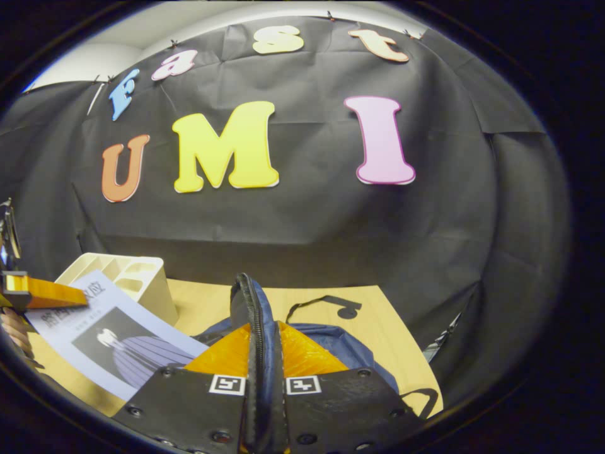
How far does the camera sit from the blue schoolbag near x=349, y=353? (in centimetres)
Its depth is about 31.8 centimetres.
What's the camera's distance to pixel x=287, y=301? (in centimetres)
The depth is 56.6 centimetres.
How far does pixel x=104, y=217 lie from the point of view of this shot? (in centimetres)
Roughly 56.5 centimetres.
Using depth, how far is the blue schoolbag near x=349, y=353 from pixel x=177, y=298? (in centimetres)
Best guess: 51.9 centimetres.
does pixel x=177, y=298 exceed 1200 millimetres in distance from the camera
No.
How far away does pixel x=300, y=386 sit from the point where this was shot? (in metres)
I'd say 0.058 metres.
